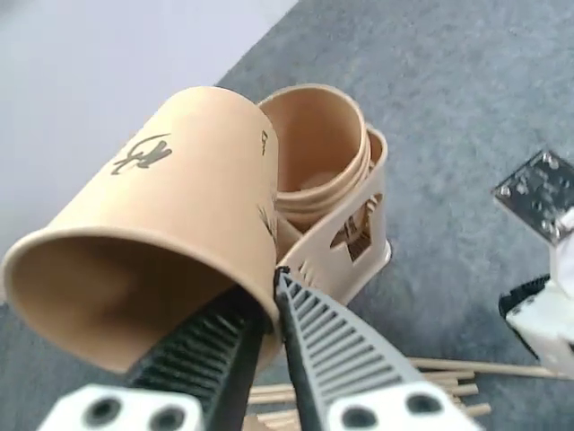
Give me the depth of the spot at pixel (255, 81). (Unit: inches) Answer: 20.6 in
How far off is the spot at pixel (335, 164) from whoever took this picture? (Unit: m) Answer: 0.277 m
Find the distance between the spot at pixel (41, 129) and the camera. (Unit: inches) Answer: 16.0 in
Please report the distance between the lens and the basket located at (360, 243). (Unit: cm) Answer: 29.8 cm
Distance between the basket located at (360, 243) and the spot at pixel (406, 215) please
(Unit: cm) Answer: 10.3 cm
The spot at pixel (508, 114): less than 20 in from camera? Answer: yes
